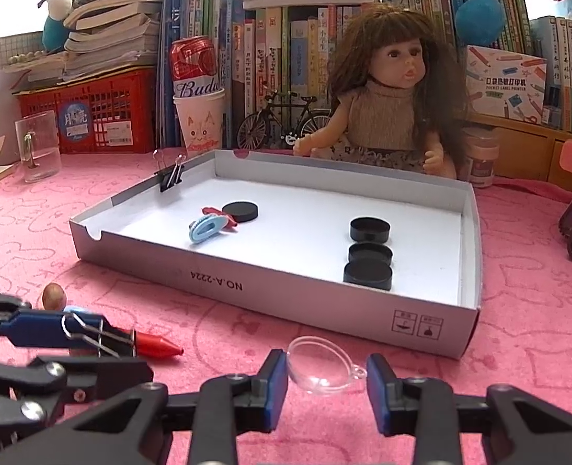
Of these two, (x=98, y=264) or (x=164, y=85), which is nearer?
(x=98, y=264)

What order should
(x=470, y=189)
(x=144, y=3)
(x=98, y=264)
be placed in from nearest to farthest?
(x=98, y=264)
(x=470, y=189)
(x=144, y=3)

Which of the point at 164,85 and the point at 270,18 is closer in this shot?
the point at 270,18

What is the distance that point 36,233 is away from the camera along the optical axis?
14.03 inches

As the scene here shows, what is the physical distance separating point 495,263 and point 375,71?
0.265 m

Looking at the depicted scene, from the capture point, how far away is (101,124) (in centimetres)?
65.5

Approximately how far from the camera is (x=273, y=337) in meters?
0.218

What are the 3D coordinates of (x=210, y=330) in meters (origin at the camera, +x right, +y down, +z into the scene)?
(-0.045, 0.057, 0.223)

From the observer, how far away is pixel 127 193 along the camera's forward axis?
348 mm

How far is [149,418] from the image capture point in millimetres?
72

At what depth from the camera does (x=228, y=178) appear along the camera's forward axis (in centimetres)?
47.4

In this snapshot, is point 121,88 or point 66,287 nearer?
point 66,287

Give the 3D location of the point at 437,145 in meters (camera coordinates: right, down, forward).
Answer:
(0.175, -0.105, 0.426)

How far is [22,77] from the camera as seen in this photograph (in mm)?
672

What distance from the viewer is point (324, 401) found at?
0.175 metres

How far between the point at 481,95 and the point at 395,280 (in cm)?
35.8

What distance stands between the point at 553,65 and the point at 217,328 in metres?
0.546

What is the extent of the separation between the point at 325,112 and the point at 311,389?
47.1cm

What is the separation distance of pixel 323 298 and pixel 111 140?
0.603 metres

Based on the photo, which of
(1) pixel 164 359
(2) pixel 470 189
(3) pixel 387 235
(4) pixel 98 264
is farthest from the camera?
(2) pixel 470 189

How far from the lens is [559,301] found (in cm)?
23.7

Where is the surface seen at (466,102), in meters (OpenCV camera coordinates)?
(0.231, -0.176, 0.454)

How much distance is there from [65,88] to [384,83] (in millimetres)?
598
